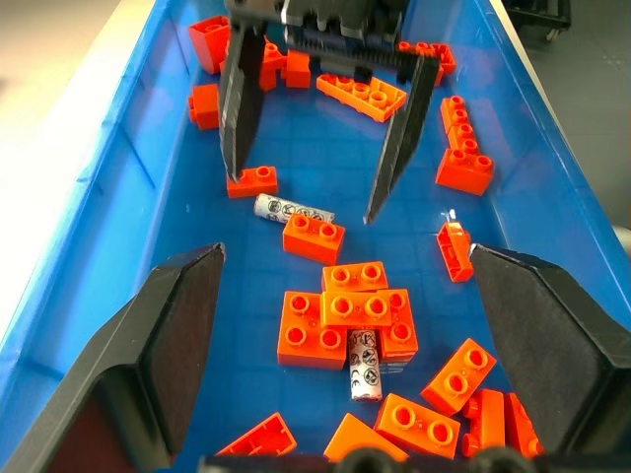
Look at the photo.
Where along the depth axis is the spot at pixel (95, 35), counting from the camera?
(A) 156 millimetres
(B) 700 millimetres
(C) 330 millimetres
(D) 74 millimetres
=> C
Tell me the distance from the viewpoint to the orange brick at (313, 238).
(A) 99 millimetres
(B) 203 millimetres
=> B
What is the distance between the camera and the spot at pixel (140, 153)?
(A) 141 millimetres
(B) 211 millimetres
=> B
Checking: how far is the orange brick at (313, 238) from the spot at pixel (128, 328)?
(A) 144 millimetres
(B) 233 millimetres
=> A
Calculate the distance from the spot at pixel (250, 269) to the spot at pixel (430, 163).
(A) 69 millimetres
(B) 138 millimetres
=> B
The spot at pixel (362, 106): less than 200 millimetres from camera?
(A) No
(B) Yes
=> A
